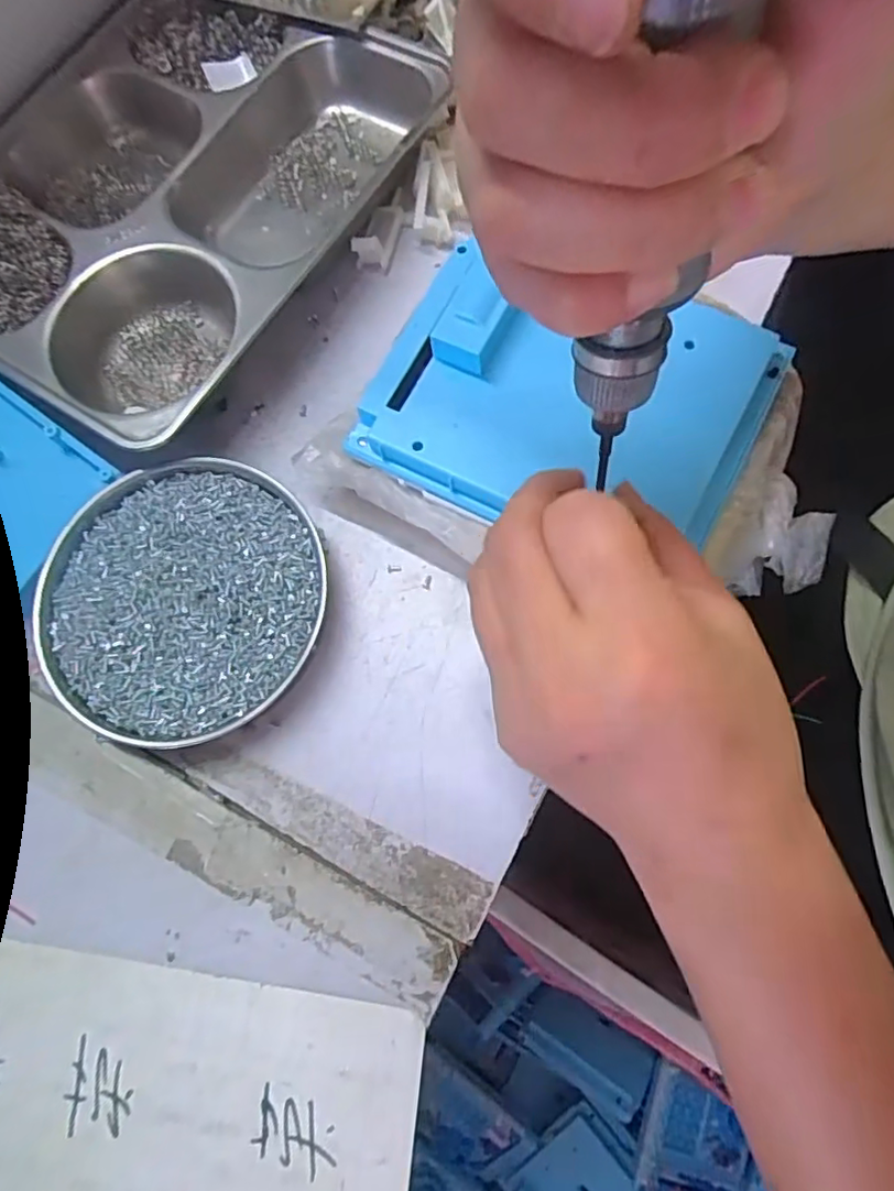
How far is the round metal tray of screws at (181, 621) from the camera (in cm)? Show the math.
Edges: (33, 602), (328, 602)
Physical size ~ 14.1 cm
Apparent size = 328 - 33 = 295 px
Focal length ~ 650 px
Depth = focal length * physical size / apparent size = 650 * 14.1 / 295 = 31.1 cm
